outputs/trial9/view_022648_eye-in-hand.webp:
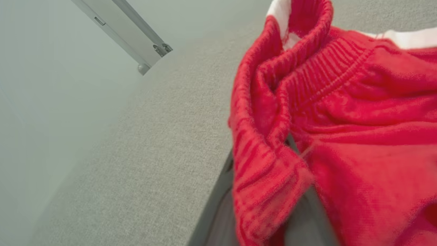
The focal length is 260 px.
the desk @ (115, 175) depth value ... 35.9 centimeters
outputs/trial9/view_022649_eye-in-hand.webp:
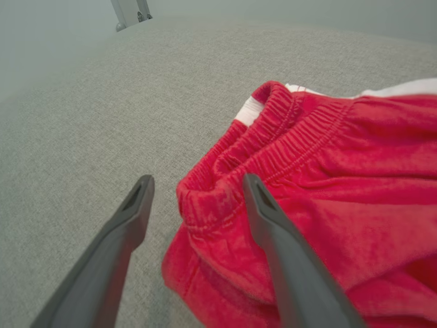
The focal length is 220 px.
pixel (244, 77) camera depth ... 22.5 centimeters
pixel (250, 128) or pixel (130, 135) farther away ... Pixel (130, 135)
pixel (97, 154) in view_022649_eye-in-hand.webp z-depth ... 18.6 centimeters
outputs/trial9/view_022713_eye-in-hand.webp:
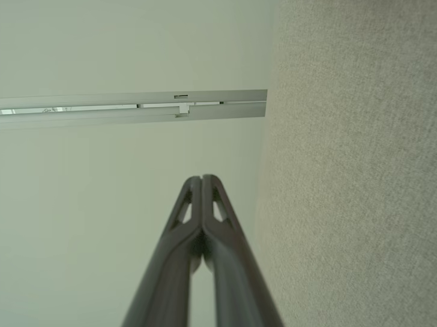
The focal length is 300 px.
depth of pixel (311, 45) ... 27.5 centimeters
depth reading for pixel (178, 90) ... 70.2 centimeters
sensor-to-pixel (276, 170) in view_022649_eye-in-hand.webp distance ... 13.3 centimeters
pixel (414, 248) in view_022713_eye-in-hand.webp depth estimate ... 17.3 centimeters
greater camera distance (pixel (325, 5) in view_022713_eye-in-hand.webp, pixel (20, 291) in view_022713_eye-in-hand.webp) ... Pixel (20, 291) in view_022713_eye-in-hand.webp
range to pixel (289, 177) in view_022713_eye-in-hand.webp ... 33.2 centimeters
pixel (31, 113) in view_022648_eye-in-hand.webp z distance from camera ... 77.3 centimeters
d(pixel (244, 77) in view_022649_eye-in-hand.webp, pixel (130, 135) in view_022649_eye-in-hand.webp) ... 12.3 centimeters
